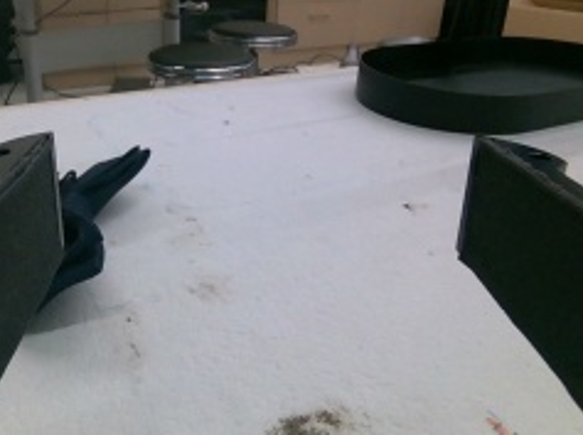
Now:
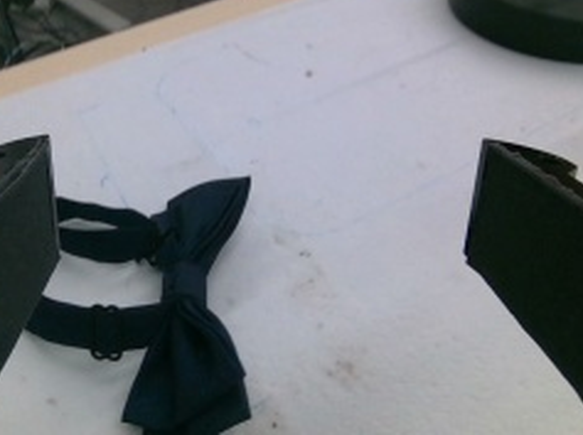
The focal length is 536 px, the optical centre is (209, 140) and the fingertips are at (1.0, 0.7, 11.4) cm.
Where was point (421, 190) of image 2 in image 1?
[306, 190]
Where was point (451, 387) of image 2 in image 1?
[302, 305]
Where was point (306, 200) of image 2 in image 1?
[202, 189]
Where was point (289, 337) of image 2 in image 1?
[160, 267]
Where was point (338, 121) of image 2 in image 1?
[244, 148]
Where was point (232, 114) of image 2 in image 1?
[152, 138]
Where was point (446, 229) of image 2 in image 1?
[321, 213]
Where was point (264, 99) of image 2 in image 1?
[183, 133]
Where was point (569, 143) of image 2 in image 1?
[438, 173]
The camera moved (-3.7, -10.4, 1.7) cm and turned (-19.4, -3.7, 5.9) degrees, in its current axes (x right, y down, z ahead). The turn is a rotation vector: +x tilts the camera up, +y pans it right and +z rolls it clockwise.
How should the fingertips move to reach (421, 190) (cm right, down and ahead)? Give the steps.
Same point in image 1: (306, 190)
Lens distortion: small
Corrected for the turn = (306, 190) rotated by (19.4, 3.7, -5.9) degrees = (341, -7)
Disparity in y = -7 − 190 = -197 px
Pixels from centre = -7 − 140 = -147 px
Depth = (focal length × move down − pixels from centre × move ahead) / disparity = (536 × (-10.4) − (-147) × 1.7) / (-197) = (-5574.4 − (-249.9)) / (-197) = -5324.5 / (-197) = 27.0 cm
Right of the camera = (x − centre x) × depth / focal length = (421 − 209) × 27.0 / 536 = 10.7 cm
Down from the camera = (y − centre y) × depth / focal length = (190 − 140) × 27.0 / 536 = 2.5 cm
Offset = (right, down, depth) − fingertips = (10.7, 2.5, 27.0) − (1.0, 0.7, 11.4) = (9.7, 1.8, 15.6) cm
Between the fingers? no
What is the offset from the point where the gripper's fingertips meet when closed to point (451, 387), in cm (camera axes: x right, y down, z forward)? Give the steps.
Same point in image 1: (302, 305)
Lens distortion: small
Corrected for the turn = (302, 305) rotated by (19.4, 3.7, -5.9) degrees = (341, 108)
Disparity in y = 108 − 387 = -279 px
Pixels from centre = 108 − 140 = -32 px
Depth = (focal length × move down − pixels from centre × move ahead) / disparity = (536 × (-10.4) − (-32) × 1.7) / (-279) = (-5574.4 − (-54.4)) / (-279) = -5520 / (-279) = 19.8 cm
Right of the camera = (x − centre x) × depth / focal length = (451 − 209) × 19.8 / 536 = 8.9 cm
Down from the camera = (y − centre y) × depth / focal length = (387 − 140) × 19.8 / 536 = 9.1 cm
Offset = (right, down, depth) − fingertips = (8.9, 9.1, 19.8) − (1.0, 0.7, 11.4) = (7.9, 8.4, 8.4) cm
Between the fingers? no
